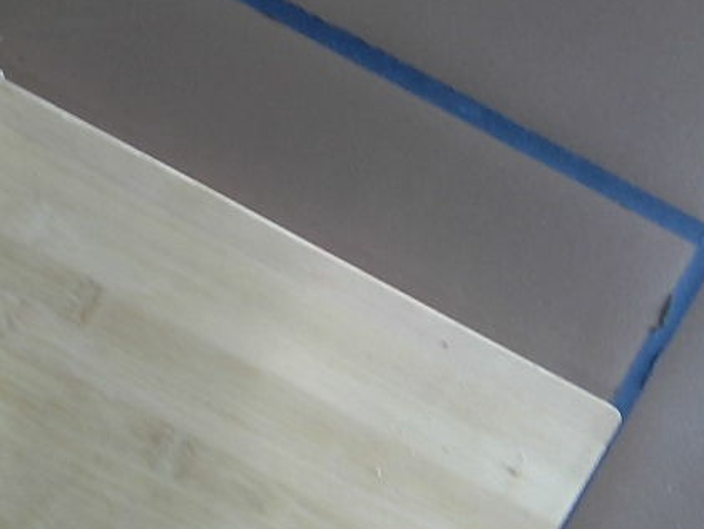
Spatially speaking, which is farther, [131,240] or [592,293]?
[592,293]

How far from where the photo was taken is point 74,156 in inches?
12.30

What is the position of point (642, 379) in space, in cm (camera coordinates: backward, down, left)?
(-33.8, 5.0, -12.7)

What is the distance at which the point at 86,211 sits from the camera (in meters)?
0.312

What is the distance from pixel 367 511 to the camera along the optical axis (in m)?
0.322

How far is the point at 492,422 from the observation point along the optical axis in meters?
0.324

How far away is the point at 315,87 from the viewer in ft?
1.065

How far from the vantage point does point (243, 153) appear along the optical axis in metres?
0.325

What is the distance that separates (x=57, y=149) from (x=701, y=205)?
27.2cm

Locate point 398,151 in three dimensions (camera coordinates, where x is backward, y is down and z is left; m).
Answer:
(-0.328, -0.048, -0.020)

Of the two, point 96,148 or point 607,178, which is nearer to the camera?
point 96,148

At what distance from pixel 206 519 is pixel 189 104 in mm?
172

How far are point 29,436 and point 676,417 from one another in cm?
27.4

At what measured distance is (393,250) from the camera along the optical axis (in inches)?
12.96

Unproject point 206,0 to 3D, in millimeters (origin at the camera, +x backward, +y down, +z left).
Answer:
(-322, -110, 61)

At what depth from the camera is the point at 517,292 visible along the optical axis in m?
0.333

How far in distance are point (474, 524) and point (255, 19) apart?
23.1 centimetres

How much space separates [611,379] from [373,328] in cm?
10.8

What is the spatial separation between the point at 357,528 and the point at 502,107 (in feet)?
0.614

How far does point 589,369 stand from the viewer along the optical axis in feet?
1.104
